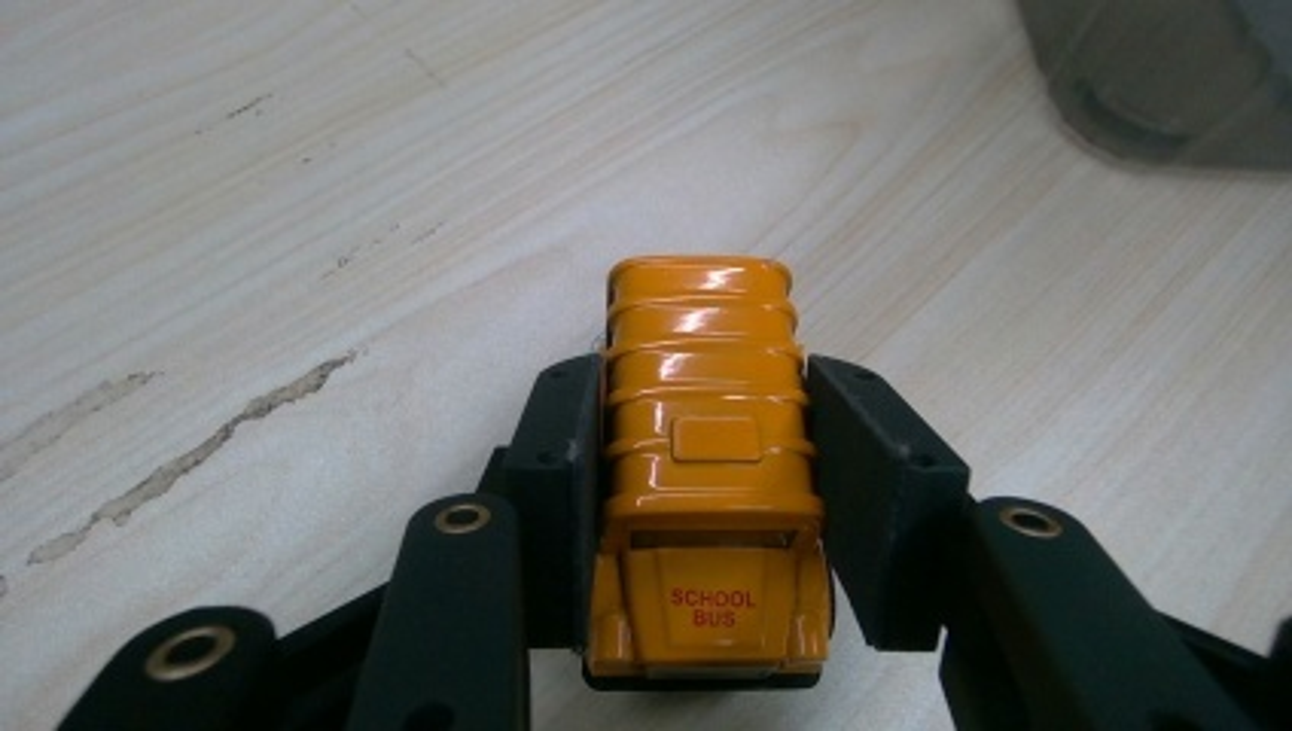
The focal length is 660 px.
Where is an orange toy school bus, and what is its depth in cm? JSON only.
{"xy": [711, 580], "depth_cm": 8.8}
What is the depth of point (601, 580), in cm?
8.9
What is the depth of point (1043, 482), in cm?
14.0
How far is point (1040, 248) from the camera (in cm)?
16.7
